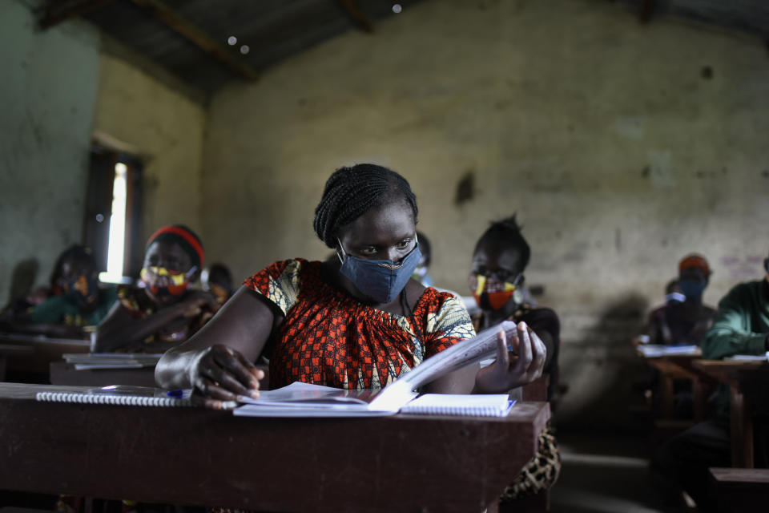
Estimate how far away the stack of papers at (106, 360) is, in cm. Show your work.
Endpoints: (63, 360), (159, 358)
Physical size ≈ 31.2 cm
Size in pixels = √((159 − 63)² + (360 − 358)²) = 96 px
Focal length ≈ 610 px
Distance = focal length × physical size ÷ size in pixels = 610 × 31.2 ÷ 96 = 198.2 cm
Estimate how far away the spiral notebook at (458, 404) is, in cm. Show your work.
Endpoints: (405, 405), (513, 405)
Physical size ≈ 15.8 cm
Size in pixels = 513 − 405 = 108 px
Distance = focal length × physical size ÷ size in pixels = 610 × 15.8 ÷ 108 = 89.2 cm
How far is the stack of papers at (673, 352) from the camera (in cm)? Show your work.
Endpoints: (637, 351), (700, 349)
Physical size ≈ 37.0 cm
Size in pixels = √((700 − 637)² + (351 − 349)²) = 63 px
Distance = focal length × physical size ÷ size in pixels = 610 × 37.0 ÷ 63 = 358.3 cm
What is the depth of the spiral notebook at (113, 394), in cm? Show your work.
Endpoints: (37, 392), (189, 397)
Physical size ≈ 23.9 cm
Size in pixels = √((189 − 37)² + (397 − 392)²) = 152 px
Distance = focal length × physical size ÷ size in pixels = 610 × 23.9 ÷ 152 = 95.9 cm
